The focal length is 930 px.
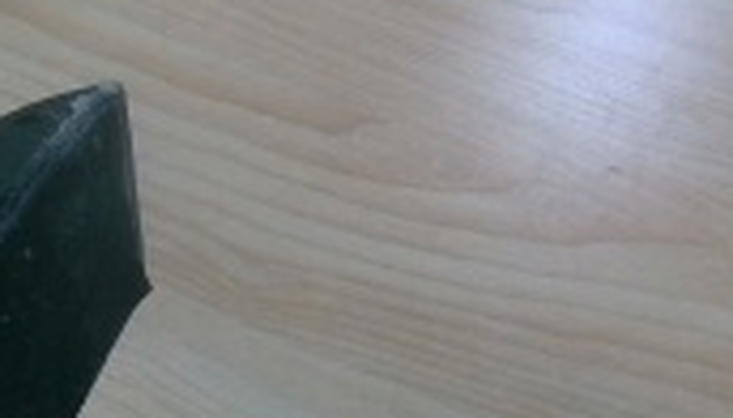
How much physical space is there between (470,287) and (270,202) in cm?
6.2

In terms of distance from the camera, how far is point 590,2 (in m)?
0.357

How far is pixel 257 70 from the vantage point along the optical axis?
0.993 feet

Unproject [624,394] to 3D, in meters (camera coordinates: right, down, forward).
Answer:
(0.069, 0.049, 0.246)

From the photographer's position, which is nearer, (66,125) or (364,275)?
(66,125)

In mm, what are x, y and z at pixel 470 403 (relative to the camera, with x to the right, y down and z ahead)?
(27, 48, 239)

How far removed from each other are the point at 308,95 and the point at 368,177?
0.121ft

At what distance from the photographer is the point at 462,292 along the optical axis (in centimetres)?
26.0

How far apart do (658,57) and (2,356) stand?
1.016 feet

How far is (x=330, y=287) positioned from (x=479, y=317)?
0.041 metres

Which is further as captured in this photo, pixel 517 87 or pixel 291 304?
pixel 517 87

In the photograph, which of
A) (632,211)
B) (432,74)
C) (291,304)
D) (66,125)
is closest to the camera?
(66,125)

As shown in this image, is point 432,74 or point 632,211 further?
point 432,74

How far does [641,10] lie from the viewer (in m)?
0.360

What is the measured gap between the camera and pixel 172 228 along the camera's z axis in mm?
259

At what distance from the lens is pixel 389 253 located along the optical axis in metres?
0.264

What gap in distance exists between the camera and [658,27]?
354 mm

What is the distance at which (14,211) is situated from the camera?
74mm

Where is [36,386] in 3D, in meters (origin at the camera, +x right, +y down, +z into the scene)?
(-0.026, 0.014, 0.079)

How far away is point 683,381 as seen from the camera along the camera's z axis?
9.91 inches

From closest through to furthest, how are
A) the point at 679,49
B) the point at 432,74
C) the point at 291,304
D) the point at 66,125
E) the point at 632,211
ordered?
1. the point at 66,125
2. the point at 291,304
3. the point at 632,211
4. the point at 432,74
5. the point at 679,49

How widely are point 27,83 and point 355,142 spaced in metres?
0.099
